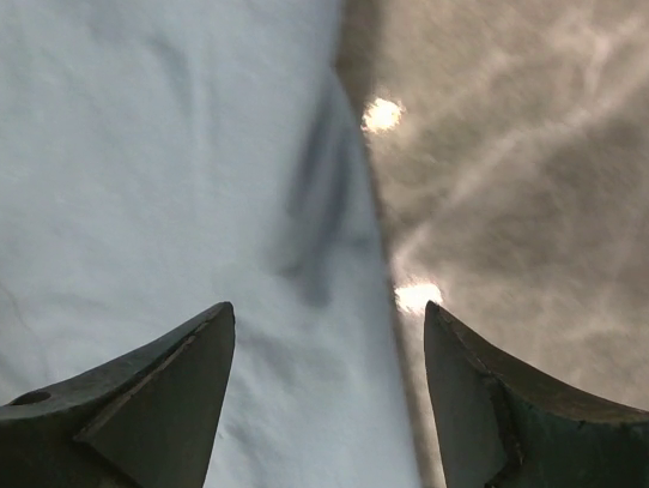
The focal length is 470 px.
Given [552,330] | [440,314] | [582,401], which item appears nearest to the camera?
[582,401]

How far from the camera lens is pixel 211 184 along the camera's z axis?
7.43 inches

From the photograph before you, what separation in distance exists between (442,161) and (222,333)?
0.089 metres

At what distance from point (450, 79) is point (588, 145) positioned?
0.151 feet

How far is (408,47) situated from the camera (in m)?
0.148

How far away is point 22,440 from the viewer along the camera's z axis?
0.176 feet

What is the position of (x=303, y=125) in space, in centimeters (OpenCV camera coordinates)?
(-0.7, -4.1, 16.5)

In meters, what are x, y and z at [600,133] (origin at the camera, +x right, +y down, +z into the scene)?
(0.082, -0.033, 0.136)

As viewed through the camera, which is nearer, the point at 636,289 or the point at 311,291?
the point at 636,289

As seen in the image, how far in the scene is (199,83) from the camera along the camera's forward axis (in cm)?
17.6

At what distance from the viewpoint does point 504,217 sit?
154mm

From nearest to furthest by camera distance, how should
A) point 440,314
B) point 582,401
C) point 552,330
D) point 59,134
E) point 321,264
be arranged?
point 582,401 → point 440,314 → point 552,330 → point 321,264 → point 59,134

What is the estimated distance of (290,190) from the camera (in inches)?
6.94

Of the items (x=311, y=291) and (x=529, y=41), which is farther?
(x=311, y=291)

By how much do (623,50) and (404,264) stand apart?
93mm

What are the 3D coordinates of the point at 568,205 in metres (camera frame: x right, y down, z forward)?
(0.077, -0.012, 0.145)

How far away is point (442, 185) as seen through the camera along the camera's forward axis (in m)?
0.157

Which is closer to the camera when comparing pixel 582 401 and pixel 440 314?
pixel 582 401

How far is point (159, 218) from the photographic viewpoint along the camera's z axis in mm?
204

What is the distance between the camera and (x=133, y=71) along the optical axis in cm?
18.5

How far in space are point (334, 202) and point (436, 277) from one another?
0.151ft

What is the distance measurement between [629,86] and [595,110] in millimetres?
10

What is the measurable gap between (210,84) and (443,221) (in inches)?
3.83
